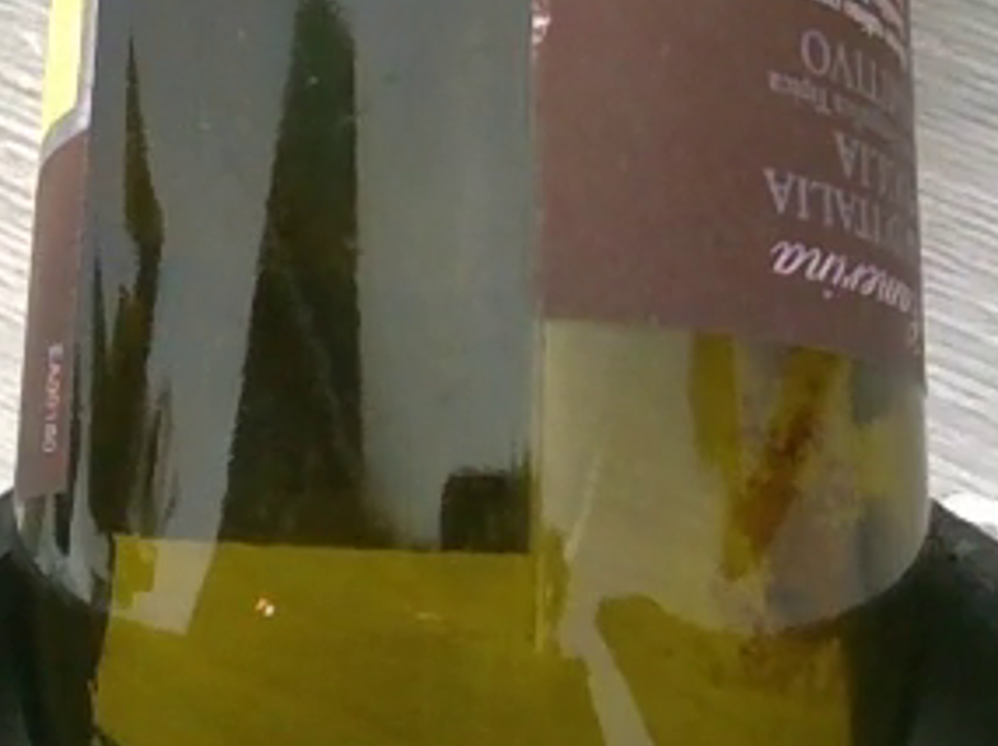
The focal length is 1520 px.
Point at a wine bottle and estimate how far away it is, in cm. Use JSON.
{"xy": [470, 495], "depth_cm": 9.6}
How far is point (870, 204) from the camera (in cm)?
11.3
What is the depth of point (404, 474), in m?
0.096
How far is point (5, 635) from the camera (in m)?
0.116
